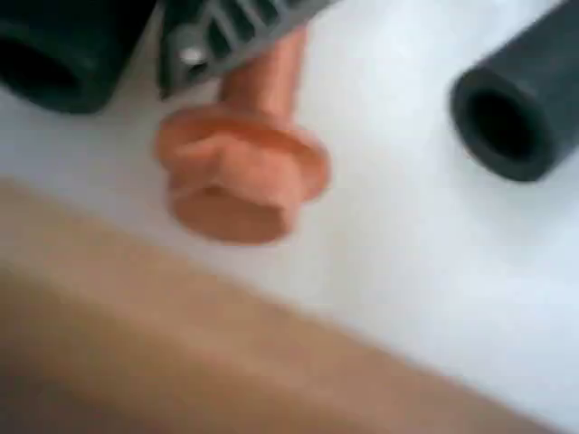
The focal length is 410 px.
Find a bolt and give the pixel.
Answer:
(245,181)

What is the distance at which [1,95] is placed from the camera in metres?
0.123

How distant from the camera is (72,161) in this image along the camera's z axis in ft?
0.418

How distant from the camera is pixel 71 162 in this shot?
12.7 cm
